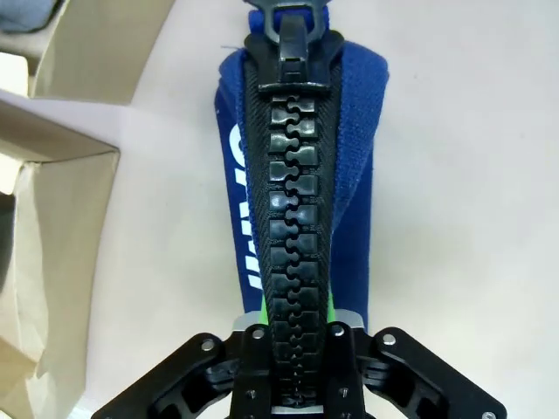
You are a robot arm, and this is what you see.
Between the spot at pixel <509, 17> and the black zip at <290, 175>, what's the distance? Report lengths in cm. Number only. 20.8
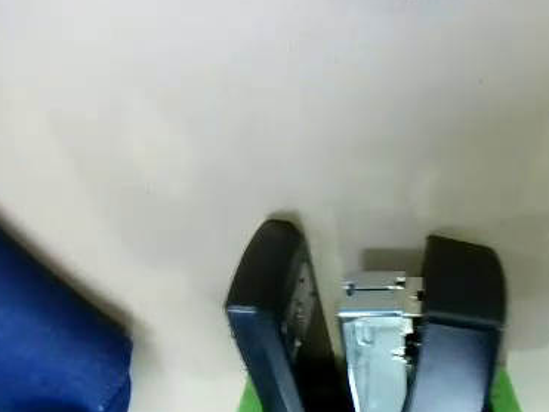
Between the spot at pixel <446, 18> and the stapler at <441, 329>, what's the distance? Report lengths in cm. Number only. 5.8
